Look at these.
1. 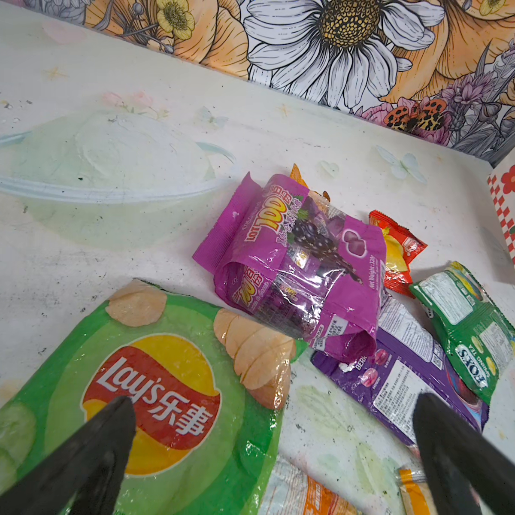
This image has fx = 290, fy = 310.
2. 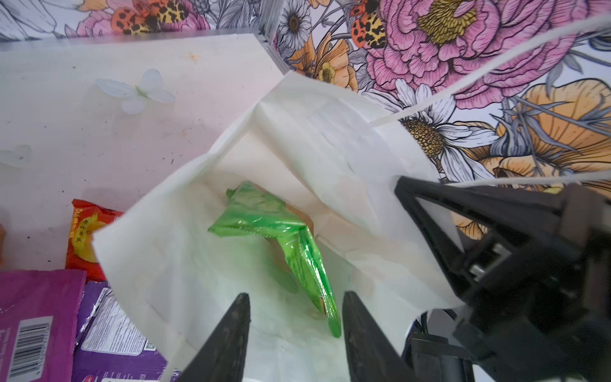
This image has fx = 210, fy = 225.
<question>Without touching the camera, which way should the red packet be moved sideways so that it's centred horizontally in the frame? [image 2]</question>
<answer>Right</answer>
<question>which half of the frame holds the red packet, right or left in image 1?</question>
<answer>Right</answer>
